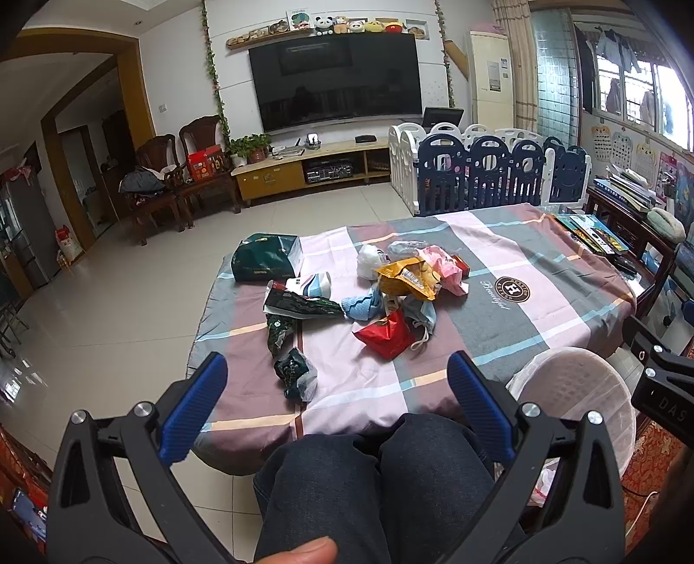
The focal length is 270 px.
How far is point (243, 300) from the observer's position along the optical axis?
563 millimetres

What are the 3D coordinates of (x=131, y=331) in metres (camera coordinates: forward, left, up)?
(1.326, 1.323, -0.342)

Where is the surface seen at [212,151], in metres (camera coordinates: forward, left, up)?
(2.174, 1.191, 1.236)

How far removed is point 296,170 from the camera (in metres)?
2.261

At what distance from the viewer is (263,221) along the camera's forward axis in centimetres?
217.1

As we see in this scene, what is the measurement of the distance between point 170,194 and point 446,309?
2.632m

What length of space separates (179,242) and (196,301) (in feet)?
3.430

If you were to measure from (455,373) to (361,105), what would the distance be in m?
2.846

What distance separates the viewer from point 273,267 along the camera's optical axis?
0.581 metres

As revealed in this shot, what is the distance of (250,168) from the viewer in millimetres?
2216

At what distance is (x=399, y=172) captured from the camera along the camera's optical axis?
201.2cm

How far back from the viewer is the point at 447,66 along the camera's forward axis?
2.044 metres

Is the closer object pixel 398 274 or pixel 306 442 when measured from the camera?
pixel 306 442

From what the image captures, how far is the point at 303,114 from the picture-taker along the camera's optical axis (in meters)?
2.305

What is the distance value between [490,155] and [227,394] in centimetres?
195.2

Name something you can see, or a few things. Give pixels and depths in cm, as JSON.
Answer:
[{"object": "clothed table", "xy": [542, 278], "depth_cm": 47.3}, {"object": "green box", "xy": [264, 257], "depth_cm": 58.2}, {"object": "yellow snack bag", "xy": [408, 278], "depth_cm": 38.4}, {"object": "pink bag", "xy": [446, 266], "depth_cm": 45.9}, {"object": "red packet", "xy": [385, 335], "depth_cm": 38.5}]

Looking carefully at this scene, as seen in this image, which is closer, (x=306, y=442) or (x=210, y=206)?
(x=306, y=442)

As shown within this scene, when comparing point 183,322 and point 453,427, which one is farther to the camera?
point 183,322
